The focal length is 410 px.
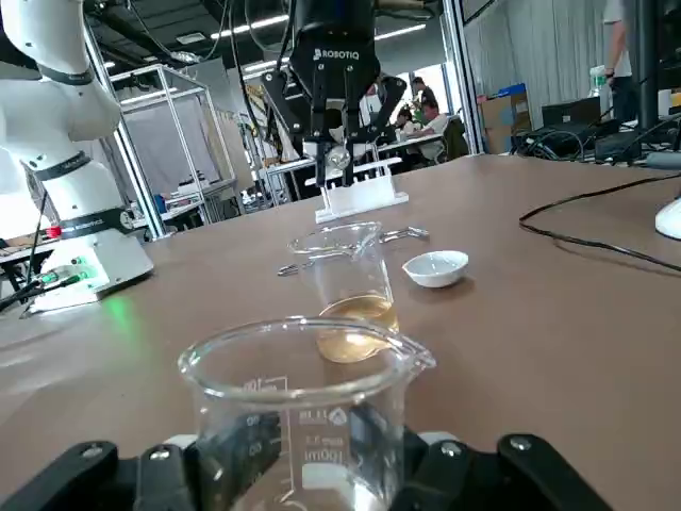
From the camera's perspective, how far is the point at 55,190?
0.73 metres

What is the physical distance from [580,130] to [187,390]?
1.08m

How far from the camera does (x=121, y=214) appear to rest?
802mm

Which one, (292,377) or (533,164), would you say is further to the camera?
(533,164)

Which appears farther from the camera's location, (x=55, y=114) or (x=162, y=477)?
(x=55, y=114)

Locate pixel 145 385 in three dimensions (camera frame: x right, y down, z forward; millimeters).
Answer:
(-183, 120, 382)

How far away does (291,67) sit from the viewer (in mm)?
375

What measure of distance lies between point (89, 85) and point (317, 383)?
0.82 meters

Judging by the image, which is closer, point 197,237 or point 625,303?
point 625,303

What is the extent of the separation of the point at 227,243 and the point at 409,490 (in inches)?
37.71

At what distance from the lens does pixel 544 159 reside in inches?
40.80

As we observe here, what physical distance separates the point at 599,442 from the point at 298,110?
13.52 inches

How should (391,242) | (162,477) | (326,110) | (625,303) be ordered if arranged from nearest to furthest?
1. (162,477)
2. (625,303)
3. (326,110)
4. (391,242)

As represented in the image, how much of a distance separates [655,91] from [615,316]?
954 mm

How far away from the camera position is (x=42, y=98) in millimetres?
686

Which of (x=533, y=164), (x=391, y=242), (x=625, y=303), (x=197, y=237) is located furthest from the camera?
(x=197, y=237)

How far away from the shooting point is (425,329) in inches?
14.03

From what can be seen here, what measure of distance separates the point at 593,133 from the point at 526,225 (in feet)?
2.09

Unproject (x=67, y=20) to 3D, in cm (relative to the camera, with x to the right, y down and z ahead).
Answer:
(-45.3, -39.1, 67.7)

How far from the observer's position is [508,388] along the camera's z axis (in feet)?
0.85

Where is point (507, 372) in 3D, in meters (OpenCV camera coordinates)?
(0.110, 0.077, 0.274)

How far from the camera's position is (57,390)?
0.42 m

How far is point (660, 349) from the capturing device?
25.8 centimetres
